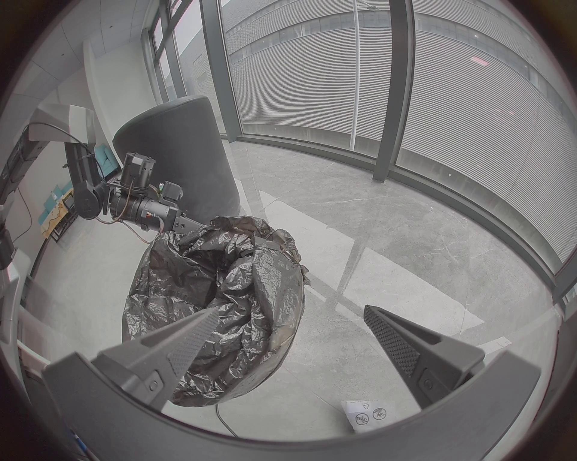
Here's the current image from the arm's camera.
How far does the camera sit from pixel (202, 155)?
(a) 15 cm
(b) 23 cm
(c) 37 cm
c
How far away does pixel (344, 269) sit from the point where this was shot?
(a) 42 cm
(b) 81 cm
(c) 21 cm
(d) 11 cm
a
how far apart pixel (347, 273) and pixel (420, 231)
(a) 35 cm
(b) 140 cm
(c) 88 cm
(d) 56 cm
a
What's the extra depth of pixel (300, 124) beyond pixel (420, 231)?
(a) 27 cm
(b) 50 cm
(c) 15 cm
b
Has pixel (347, 273) got more than 95 cm of space between it and the camera?
(a) Yes
(b) No
b
Can you tell how far pixel (293, 152) is from the camera?
(a) 174 cm
(b) 105 cm
b
How far do you reckon pixel (202, 155) is from pixel (300, 124)?
(a) 52 cm
(b) 145 cm
(c) 31 cm
(d) 87 cm
d
